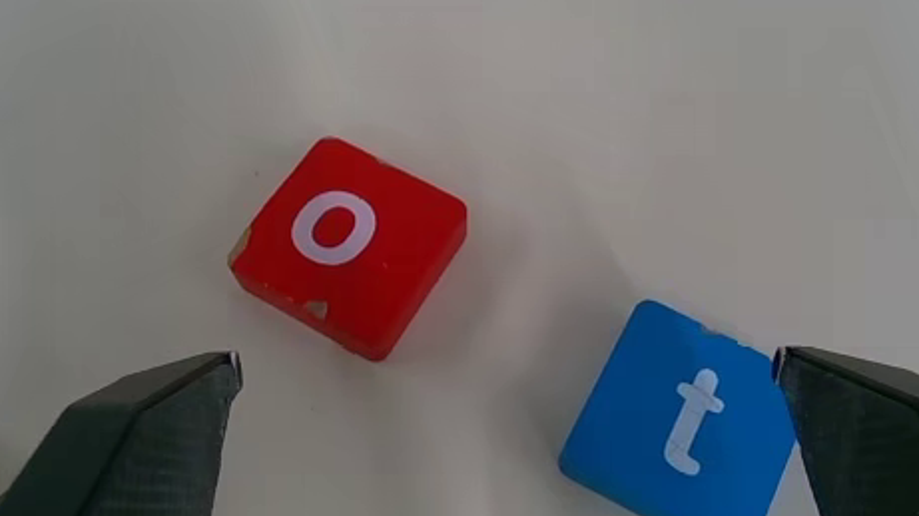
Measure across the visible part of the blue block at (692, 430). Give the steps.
Real size ≈ 3.2 cm
Endpoints: (596, 383), (779, 474)
Size in pixels = √((779 - 596)² + (474 - 383)²) = 204 px
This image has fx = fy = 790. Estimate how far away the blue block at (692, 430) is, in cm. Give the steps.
Depth = focal length · real size / size in pixels = 790 · 3.2 / 204 = 12.4 cm
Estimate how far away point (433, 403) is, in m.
0.144
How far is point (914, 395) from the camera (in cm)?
7.6
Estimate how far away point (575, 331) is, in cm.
15.0
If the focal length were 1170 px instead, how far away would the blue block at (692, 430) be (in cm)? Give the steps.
Depth = focal length · real size / size in pixels = 1170 · 3.2 / 204 = 18.4 cm
